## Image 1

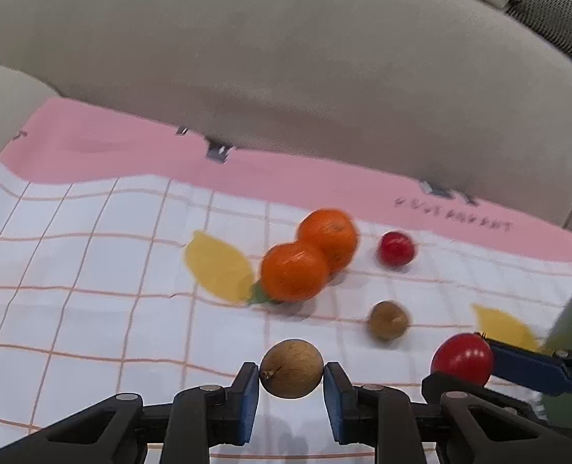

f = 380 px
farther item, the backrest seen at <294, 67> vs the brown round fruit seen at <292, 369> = the backrest
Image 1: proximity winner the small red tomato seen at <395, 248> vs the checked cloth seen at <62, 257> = the checked cloth
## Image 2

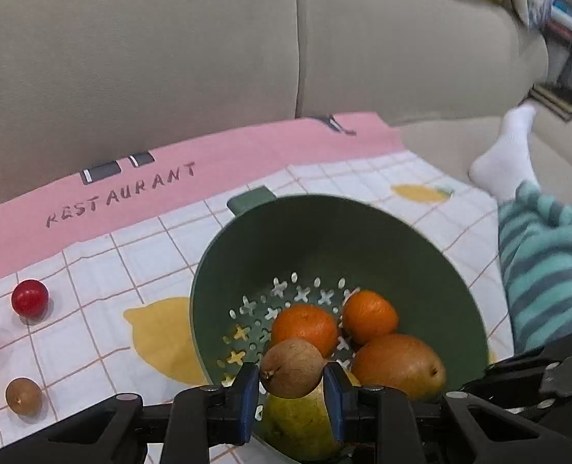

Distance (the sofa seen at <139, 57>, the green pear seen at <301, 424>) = 39.7 centimeters
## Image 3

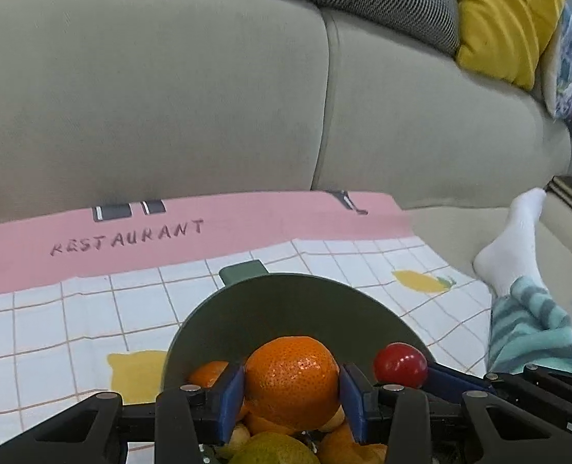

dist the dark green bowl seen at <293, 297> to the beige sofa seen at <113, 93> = 30.1 centimeters
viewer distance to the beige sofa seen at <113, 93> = 37.8 centimeters
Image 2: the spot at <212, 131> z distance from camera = 47.0 centimeters
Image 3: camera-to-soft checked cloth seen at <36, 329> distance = 26.0 centimeters
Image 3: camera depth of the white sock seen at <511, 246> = 51.3 centimeters
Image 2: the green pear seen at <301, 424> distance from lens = 18.7 centimeters
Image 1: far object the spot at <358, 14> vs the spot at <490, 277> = the spot at <358, 14>
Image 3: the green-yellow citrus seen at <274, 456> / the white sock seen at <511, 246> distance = 48.8 centimeters
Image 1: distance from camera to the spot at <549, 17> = 42.6 centimeters
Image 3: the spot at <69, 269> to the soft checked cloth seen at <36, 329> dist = 7.5 centimeters
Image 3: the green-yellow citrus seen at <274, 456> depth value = 19.1 centimeters
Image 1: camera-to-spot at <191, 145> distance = 37.9 centimeters
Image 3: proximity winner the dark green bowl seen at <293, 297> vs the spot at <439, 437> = the spot at <439, 437>
